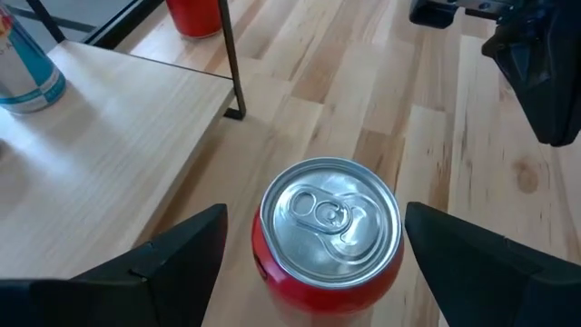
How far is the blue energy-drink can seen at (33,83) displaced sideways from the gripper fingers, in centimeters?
Left by 21.8 centimetres.

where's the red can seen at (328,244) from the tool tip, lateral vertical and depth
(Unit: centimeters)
Right by 0.4 centimetres, down by 1.4 centimetres and forward by 0.3 centimetres.

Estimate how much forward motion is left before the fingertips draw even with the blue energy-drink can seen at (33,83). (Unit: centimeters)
~14.4 centimetres.

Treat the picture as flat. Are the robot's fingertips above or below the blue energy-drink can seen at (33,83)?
Below.

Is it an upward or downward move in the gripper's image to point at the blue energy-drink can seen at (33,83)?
Up.

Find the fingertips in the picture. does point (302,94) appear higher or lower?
Higher.

